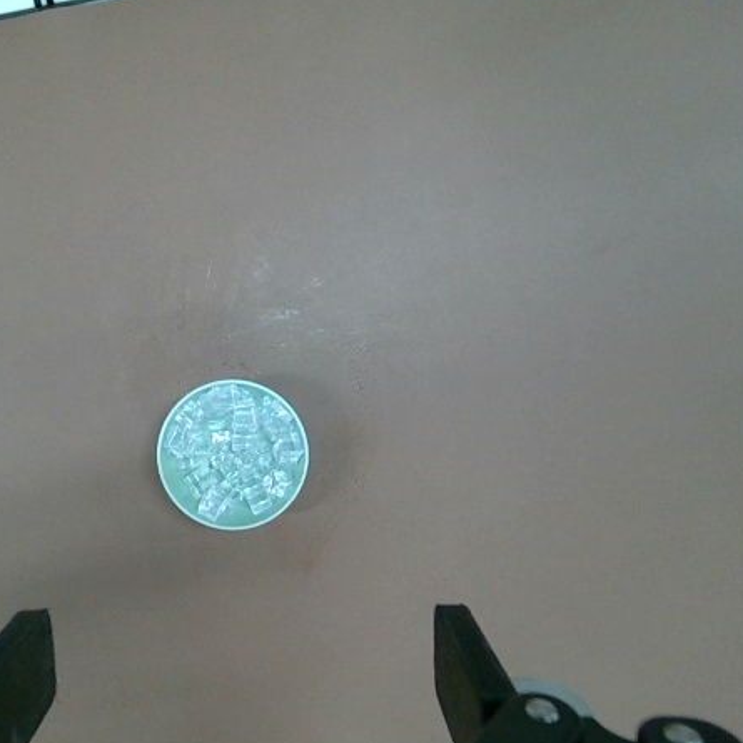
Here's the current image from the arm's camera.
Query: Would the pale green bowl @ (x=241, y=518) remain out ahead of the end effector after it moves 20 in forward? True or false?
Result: false
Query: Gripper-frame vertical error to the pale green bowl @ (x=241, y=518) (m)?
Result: down by 0.109
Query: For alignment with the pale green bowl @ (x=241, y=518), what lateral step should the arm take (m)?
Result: left by 0.027
